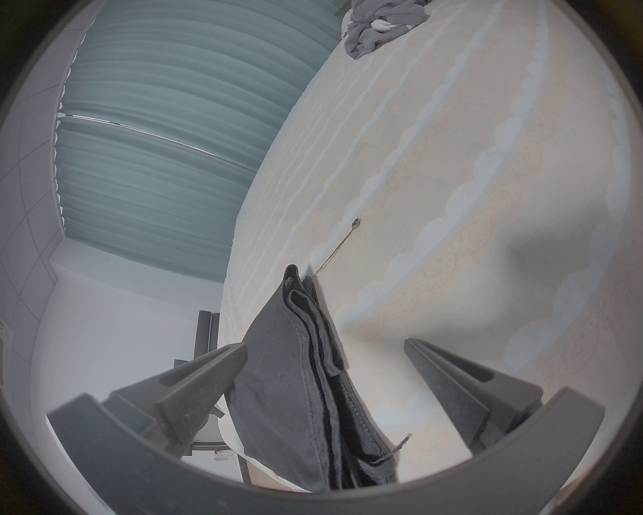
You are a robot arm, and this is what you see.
Question: What depth does the camera see pixel x=298, y=156 at (centimeters)?
Answer: 35.3

Question: what depth is pixel x=353, y=235 at
Use centimeters.
Answer: 15.0

Question: Of the two, pixel x=355, y=135 and pixel x=257, y=226, which is closest to the camera?
Answer: pixel x=355, y=135

Question: Give me the range from the camera to pixel x=173, y=225. Use centimeters.
Answer: 146.7

Question: Based on this photo, what's the distance between pixel x=344, y=213 and pixel x=353, y=235 (centimeters)?
Answer: 3.1

Question: How far is pixel x=298, y=156 away from pixel x=355, y=135 (centimeters)?
Answer: 20.3

